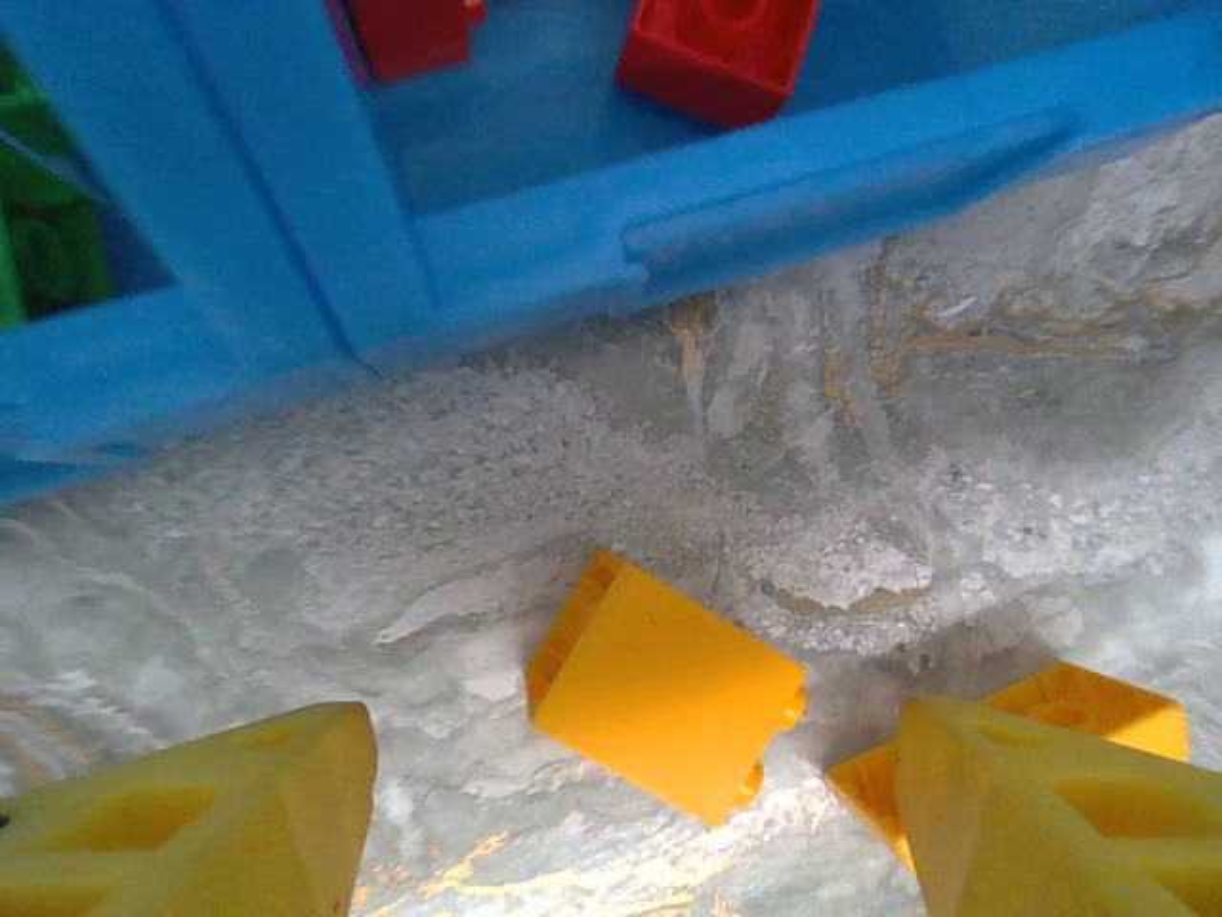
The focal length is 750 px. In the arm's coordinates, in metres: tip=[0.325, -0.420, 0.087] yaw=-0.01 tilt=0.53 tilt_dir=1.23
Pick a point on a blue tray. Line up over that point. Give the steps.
Blue tray: at (573, 232)
Spot straight below the gripper: (594, 679)
Gap right in the image ≈ -0.007 m
Gap up in the image ≈ 0.065 m
Image right, in the arm's axes = (cos(yaw), sin(yaw)) = (cos(-0.01), sin(-0.01)) = (1.000, -0.010)
Image up, in the arm's axes = (-sin(yaw), cos(yaw)) = (0.010, 1.000)
Move = gap right × image right + gap up × image up = -0.007 × (1.000, -0.010) + 0.065 × (0.010, 1.000) = (-0.006, 0.065) m
New position = tip + move = (0.325, -0.420) + (-0.006, 0.065) = (0.319, -0.355) m
Distance to move = √((-0.006)² + 0.065²) = 0.065 m
Lined up before moving (within 0.02 m)? 0.065 ≥ 0.02, so no
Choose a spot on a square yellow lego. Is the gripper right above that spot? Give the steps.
Square yellow lego: at (667, 688)
Spot straight below the gripper: (594, 679)
Gap right in the image ≈ 0.012 m
Gap up in the image ≈ -0.003 m
Image right, in the arm's axes = (cos(yaw), sin(yaw)) = (cos(-0.01), sin(-0.01)) = (1.000, -0.010)
Image up, in the arm's axes = (-sin(yaw), cos(yaw)) = (0.010, 1.000)
Move = gap right × image right + gap up × image up = 0.012 × (1.000, -0.010) + (-0.003) × (0.010, 1.000) = (0.012, -0.003) m
New position = tip + move = (0.325, -0.420) + (0.012, -0.003) = (0.337, -0.423) m
Distance to move = √(0.012² + (-0.003)²) = 0.012 m
Lined up (within 0.02 m)? 0.012 < 0.02, so yes
